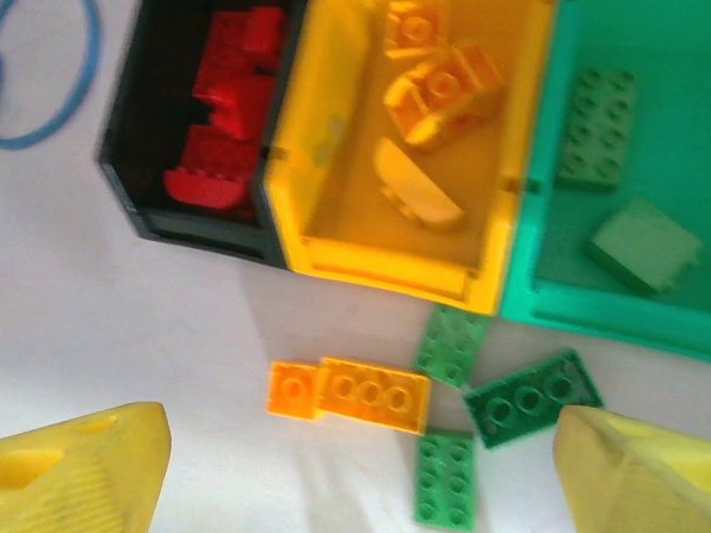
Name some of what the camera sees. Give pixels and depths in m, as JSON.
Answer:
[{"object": "black bin", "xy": [192, 225], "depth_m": 0.297}, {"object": "yellow bin", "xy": [383, 268], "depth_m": 0.255}, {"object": "green bin", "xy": [551, 304], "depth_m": 0.226}]

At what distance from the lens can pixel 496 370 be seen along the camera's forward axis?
0.269 m

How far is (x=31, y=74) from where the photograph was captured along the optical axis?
420 mm

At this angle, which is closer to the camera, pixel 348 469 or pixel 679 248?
pixel 679 248

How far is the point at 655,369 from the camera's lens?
24.5 centimetres

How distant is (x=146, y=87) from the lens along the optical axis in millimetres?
292

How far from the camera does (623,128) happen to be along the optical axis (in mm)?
242

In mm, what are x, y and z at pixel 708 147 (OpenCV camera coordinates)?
(188, -64, 247)

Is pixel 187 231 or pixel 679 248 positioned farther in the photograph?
pixel 187 231

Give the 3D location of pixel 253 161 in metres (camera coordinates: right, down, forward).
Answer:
(-0.067, -0.069, 0.308)

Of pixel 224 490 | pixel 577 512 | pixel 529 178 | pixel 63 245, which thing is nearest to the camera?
pixel 577 512

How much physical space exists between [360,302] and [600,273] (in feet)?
0.455

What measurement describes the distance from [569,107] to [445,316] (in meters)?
0.131

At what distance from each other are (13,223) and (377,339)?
34.1 centimetres

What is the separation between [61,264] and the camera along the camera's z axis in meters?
0.382

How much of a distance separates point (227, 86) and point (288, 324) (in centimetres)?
15.8

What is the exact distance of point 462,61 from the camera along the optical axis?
249mm

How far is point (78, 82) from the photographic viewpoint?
0.391m
